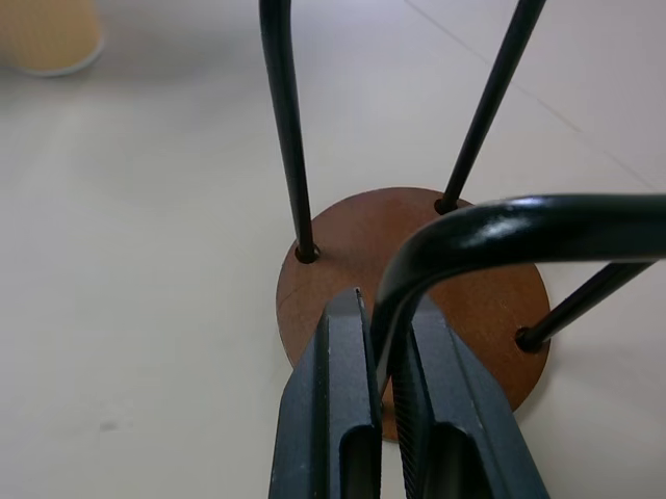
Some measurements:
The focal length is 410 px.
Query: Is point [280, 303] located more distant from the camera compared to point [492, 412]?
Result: yes
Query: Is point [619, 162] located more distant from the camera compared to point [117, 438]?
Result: yes
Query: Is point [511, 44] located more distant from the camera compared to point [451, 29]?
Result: no
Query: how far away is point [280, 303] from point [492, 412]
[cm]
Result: 10.7cm
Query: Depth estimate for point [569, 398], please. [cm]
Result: 14.2cm
